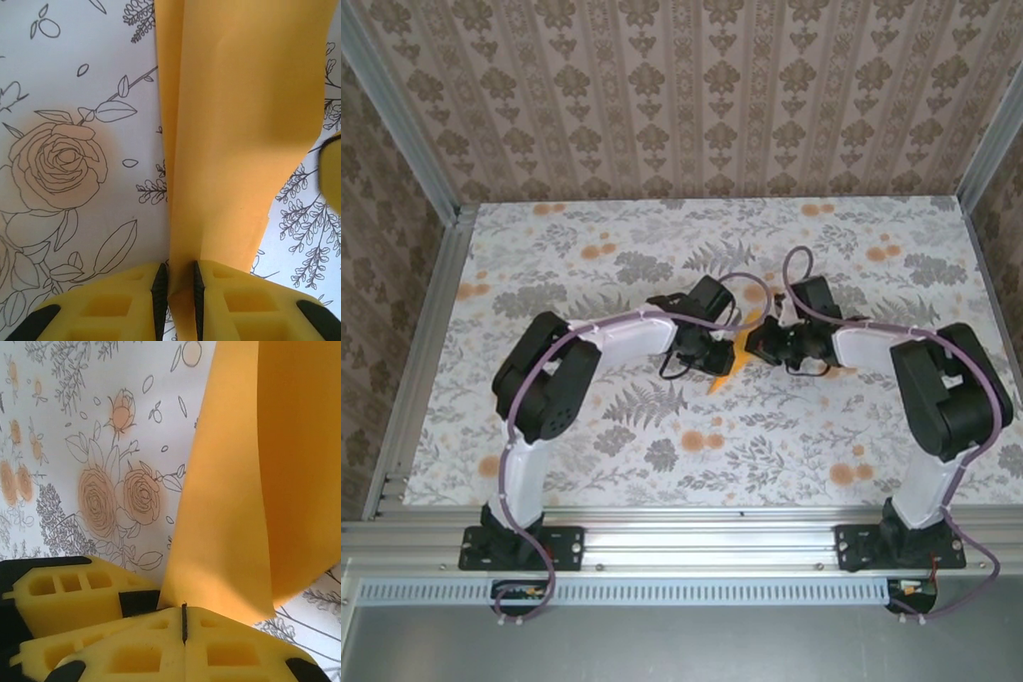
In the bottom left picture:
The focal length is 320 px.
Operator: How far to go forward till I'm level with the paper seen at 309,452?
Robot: 1.6 centimetres
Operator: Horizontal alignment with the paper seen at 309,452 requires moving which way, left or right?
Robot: Right
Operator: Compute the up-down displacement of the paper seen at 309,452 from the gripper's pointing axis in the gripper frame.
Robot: Up by 4.7 centimetres
